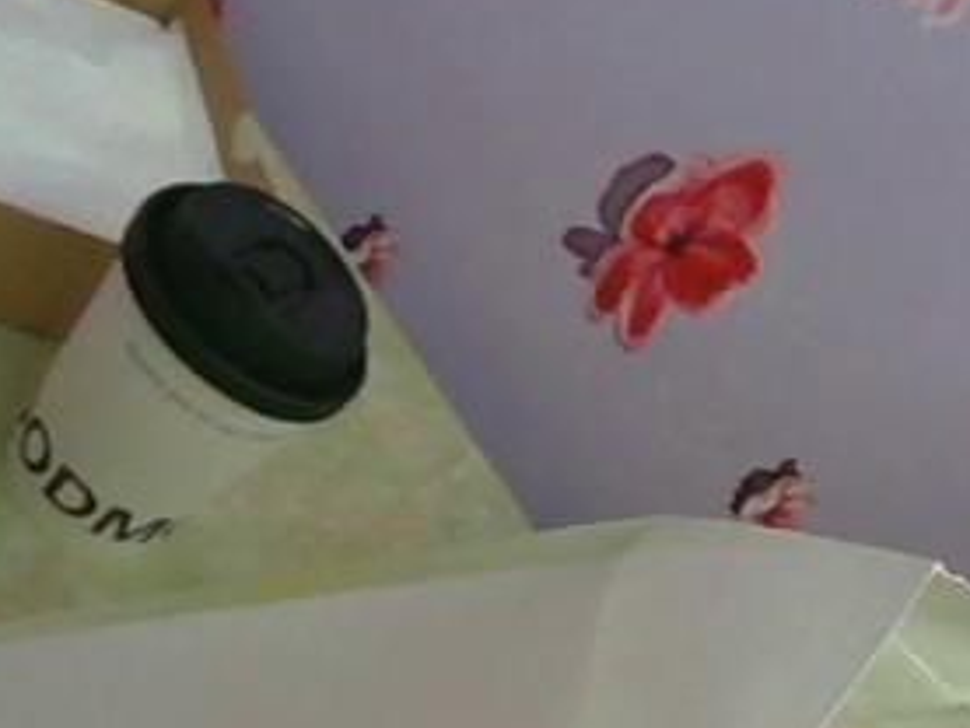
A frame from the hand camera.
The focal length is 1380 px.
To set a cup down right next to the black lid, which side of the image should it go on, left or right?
left
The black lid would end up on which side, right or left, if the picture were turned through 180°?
right
